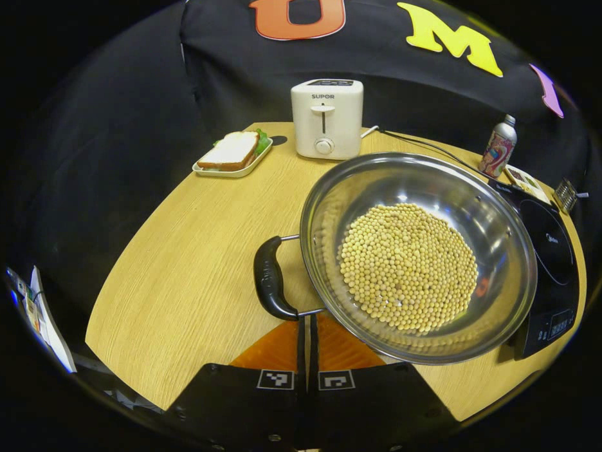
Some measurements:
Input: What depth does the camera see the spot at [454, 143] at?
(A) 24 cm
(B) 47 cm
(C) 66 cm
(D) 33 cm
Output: B
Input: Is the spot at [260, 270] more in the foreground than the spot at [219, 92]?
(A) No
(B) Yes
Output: B
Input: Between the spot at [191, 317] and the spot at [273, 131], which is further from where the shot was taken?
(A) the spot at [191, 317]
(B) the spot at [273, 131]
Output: B
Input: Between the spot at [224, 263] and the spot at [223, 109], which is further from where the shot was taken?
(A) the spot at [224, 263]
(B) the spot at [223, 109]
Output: B
